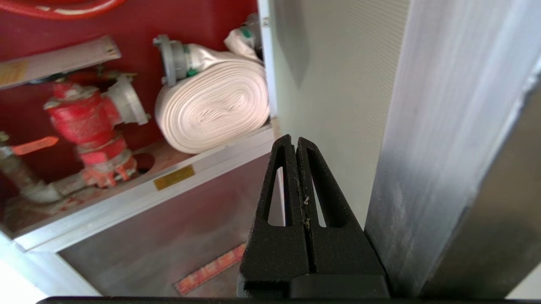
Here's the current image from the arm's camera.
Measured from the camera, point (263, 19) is 550 mm away.
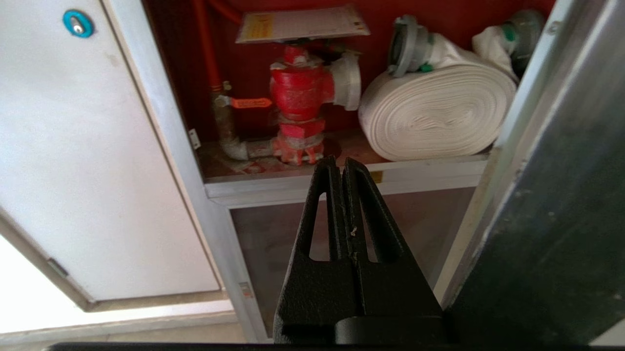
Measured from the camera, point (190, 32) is 561 mm away.
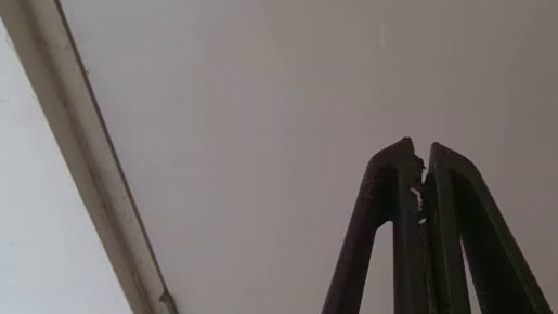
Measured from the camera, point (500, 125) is 626 mm away.
